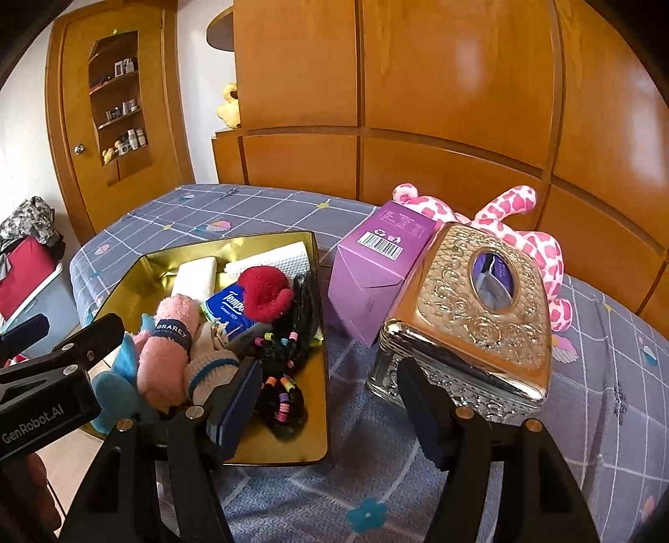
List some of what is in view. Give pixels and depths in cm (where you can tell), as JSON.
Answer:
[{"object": "purple box", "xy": [372, 272], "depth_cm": 19.7}, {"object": "ornate tissue box", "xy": [473, 318], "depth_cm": 13.6}, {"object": "black hair ties", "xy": [284, 397]}]

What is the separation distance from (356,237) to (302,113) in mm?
482

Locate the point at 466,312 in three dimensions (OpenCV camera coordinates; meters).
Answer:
(0.082, 0.012, 0.140)

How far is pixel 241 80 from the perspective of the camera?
19.88 inches

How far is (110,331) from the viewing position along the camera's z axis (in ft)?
0.33

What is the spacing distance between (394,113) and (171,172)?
1.85m

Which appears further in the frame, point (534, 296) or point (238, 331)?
point (238, 331)

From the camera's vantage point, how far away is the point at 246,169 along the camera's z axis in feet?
2.33

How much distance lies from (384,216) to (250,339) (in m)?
0.17

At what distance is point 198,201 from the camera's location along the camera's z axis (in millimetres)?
629

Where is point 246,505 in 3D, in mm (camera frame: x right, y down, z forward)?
(-63, 163, 139)

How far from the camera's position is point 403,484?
0.15 m

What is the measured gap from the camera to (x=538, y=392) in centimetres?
10.3

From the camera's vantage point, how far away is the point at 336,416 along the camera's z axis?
19.5cm

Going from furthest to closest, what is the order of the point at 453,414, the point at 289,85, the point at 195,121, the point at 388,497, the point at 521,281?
the point at 195,121, the point at 289,85, the point at 521,281, the point at 388,497, the point at 453,414

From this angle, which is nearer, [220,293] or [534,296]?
[534,296]

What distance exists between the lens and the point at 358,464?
161 millimetres

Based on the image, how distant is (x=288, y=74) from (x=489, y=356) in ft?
2.19
